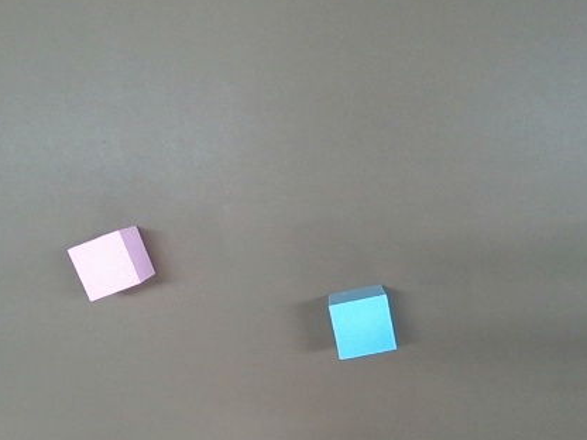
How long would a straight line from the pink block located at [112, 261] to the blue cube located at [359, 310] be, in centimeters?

Roughly 26.1 centimeters.

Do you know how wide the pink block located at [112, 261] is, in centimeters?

The pink block located at [112, 261]: about 7.8 centimeters.

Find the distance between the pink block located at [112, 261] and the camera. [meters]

About 0.571 meters.

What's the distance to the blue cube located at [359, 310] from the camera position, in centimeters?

Around 56.2 centimeters.

